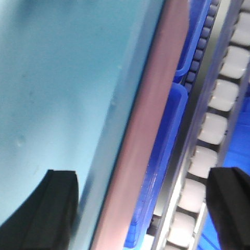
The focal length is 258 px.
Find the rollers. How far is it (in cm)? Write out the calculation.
Location: (213, 131)
Edges: (209, 142), (218, 115)
Span in pixels = √((218 - 209)² + (142 - 115)²) = 28 px
Actual span ≈ 2.8 cm
Distance = focal length × actual span / span in pixels = 258 × 2.8 / 28 = 25.8 cm
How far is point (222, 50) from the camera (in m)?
0.261
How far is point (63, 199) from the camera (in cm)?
9.3
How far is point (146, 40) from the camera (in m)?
0.123
